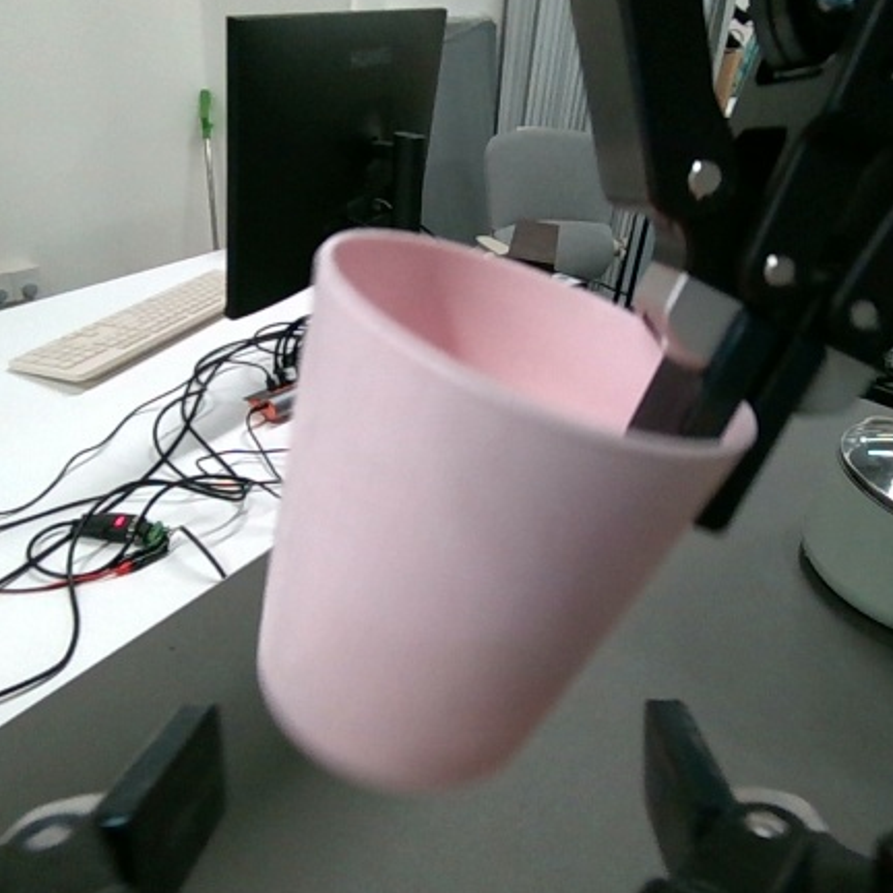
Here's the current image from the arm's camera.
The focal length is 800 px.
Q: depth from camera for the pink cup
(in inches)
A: 5.9
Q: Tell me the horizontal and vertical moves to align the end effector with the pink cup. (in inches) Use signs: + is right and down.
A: (+0.3, -2.0)
